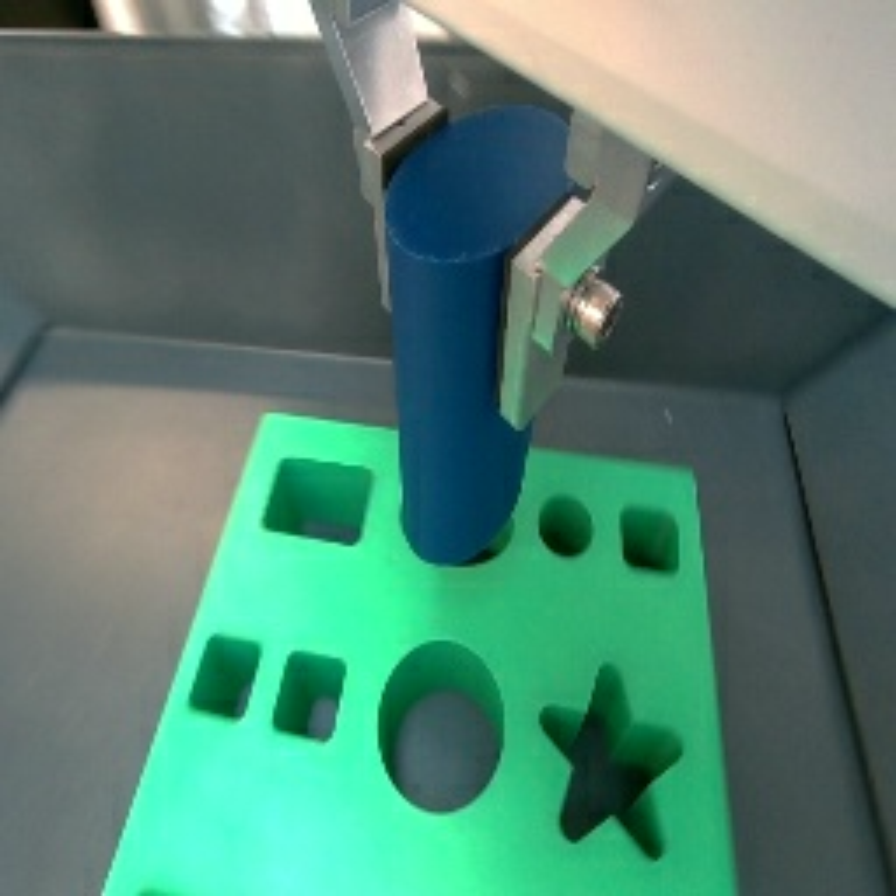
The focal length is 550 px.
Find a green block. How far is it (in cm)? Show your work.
Location: (582, 645)
Edge pixels: (183, 656), (712, 656)
Span in the image = 712 − 183 = 529 px
Actual span ≈ 23.2 cm
Distance = focal length × actual span / span in the image = 550 × 23.2 / 529 = 24.1 cm
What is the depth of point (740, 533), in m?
0.31
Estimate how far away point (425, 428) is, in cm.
14.5
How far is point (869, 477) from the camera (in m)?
0.29
